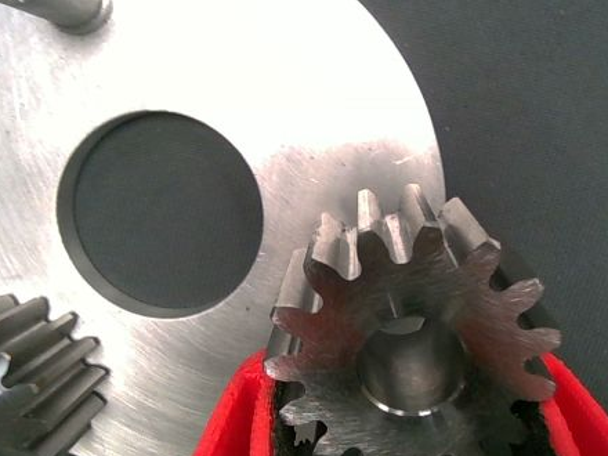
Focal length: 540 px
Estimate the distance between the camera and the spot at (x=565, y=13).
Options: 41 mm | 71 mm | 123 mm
123 mm
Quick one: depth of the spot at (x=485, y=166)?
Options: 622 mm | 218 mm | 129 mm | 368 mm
129 mm
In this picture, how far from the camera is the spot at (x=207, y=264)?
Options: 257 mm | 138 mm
138 mm
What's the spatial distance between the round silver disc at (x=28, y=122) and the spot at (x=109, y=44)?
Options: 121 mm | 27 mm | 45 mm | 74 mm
27 mm
